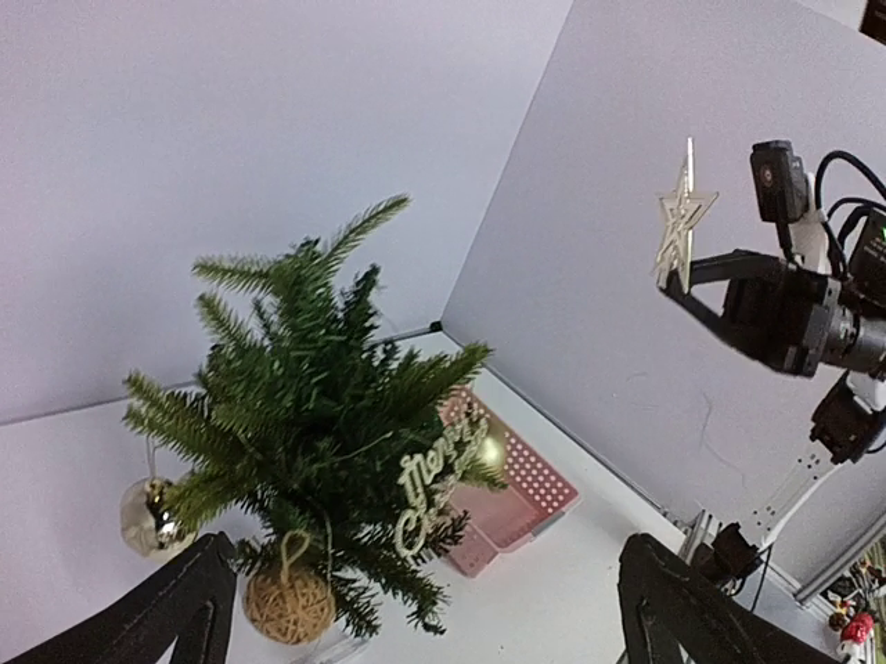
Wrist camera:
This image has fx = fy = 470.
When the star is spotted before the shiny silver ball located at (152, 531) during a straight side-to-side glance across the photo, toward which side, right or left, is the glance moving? Left.
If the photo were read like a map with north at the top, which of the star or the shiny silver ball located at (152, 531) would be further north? The star.
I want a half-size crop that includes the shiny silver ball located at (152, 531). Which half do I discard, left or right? Right.
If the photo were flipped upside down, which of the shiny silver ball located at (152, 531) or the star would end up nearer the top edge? The shiny silver ball.
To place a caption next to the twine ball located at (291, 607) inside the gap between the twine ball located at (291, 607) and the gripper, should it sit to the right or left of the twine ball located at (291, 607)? Right.
